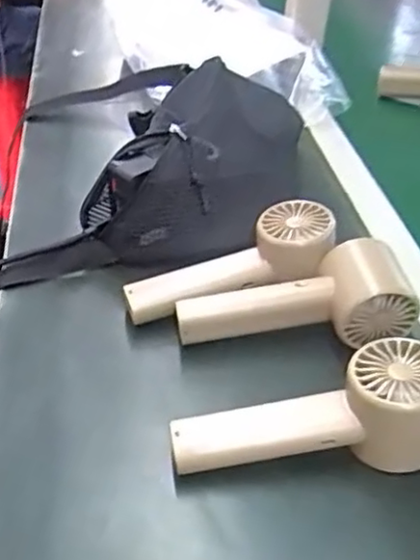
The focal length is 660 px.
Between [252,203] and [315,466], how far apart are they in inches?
9.61

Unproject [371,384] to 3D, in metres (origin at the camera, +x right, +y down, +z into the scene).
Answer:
(0.089, 0.058, 0.368)

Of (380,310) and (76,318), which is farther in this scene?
(76,318)

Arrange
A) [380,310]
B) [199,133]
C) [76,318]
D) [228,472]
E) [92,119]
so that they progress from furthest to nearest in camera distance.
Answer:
1. [92,119]
2. [199,133]
3. [76,318]
4. [380,310]
5. [228,472]

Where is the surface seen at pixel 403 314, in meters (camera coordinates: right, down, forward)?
(0.128, 0.024, 0.449)

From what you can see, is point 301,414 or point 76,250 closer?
point 301,414

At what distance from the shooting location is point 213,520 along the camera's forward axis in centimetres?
36.0

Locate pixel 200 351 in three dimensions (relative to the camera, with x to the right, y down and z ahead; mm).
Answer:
(-7, 51, 465)

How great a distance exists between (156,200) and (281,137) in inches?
6.33

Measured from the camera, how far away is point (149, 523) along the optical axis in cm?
35.4

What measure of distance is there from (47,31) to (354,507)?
2.728ft

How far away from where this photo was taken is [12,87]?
4.883 ft

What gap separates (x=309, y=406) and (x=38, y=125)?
520 millimetres

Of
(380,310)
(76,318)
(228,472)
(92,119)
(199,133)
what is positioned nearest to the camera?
(228,472)

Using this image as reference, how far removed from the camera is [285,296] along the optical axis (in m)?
0.46

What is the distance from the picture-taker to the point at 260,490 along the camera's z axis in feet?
1.23

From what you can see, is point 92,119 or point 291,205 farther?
point 92,119

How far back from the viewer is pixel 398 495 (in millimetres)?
371

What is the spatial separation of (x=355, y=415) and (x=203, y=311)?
12.8 centimetres

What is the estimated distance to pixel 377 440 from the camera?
14.94 inches

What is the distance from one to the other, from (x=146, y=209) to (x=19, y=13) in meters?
1.04

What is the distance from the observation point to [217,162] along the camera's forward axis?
0.59m

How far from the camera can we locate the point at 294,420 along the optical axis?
0.38 metres
